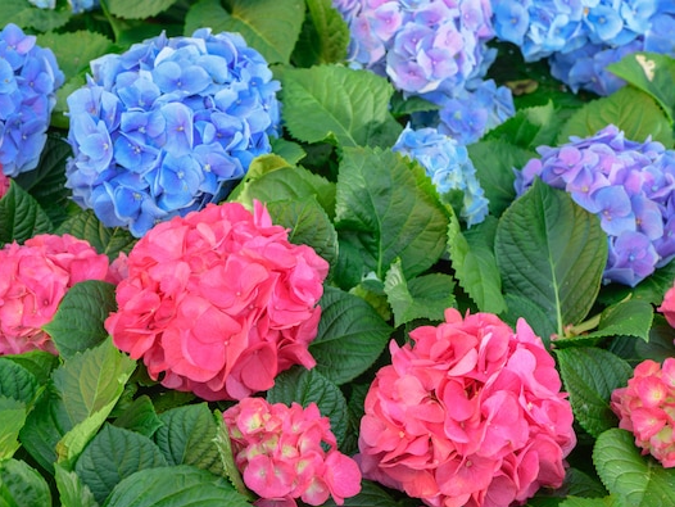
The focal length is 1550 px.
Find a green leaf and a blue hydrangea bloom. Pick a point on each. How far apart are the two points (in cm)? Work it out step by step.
Green leaf: pixel (552, 253), depth ~ 112.6 cm
Blue hydrangea bloom: pixel (170, 126), depth ~ 112.9 cm
Offset across the image ~ 29.3 cm
Depth offset = 112.9 - 112.6 = 0.3 cm
Straight-line distance = sqrt(offset across the image**2 + depth offset**2) = sqrt(29.3**2 + 0.3**2) = 29.3 cm
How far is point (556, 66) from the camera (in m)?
1.41
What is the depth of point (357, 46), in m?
1.32
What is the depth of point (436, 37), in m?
1.27
